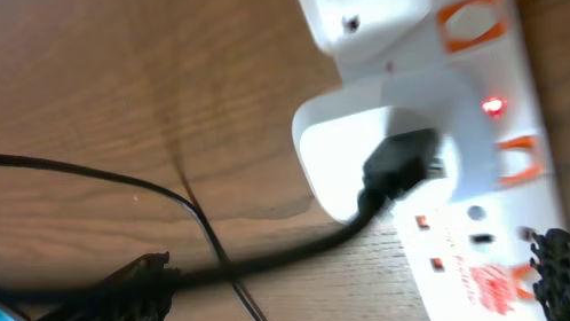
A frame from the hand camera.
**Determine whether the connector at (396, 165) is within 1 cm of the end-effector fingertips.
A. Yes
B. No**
B.

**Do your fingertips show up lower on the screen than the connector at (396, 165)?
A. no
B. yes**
B.

